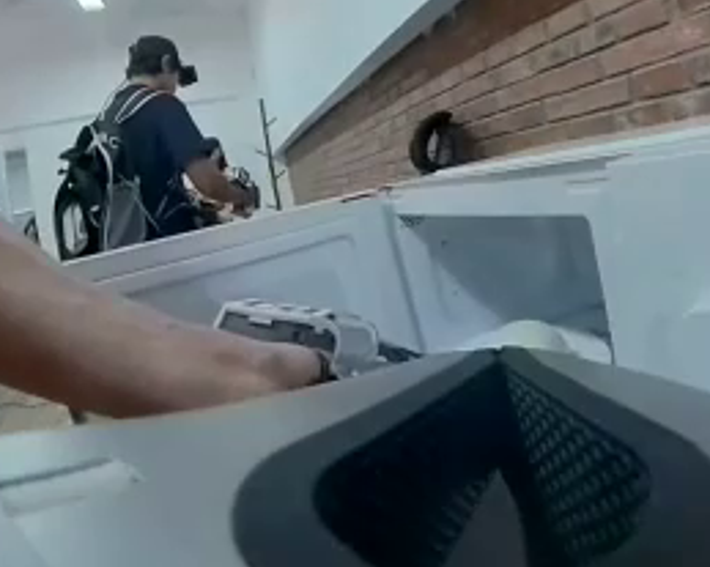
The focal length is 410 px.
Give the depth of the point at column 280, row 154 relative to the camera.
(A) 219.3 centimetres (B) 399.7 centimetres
B
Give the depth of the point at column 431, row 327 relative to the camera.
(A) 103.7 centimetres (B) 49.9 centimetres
B
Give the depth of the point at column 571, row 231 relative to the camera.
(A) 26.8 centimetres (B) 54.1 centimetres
B
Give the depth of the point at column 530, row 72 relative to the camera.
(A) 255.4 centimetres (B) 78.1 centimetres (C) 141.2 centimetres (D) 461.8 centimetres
B
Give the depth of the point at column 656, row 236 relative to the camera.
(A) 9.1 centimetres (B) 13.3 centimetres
B
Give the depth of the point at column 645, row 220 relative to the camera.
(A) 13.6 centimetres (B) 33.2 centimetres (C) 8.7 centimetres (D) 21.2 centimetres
A
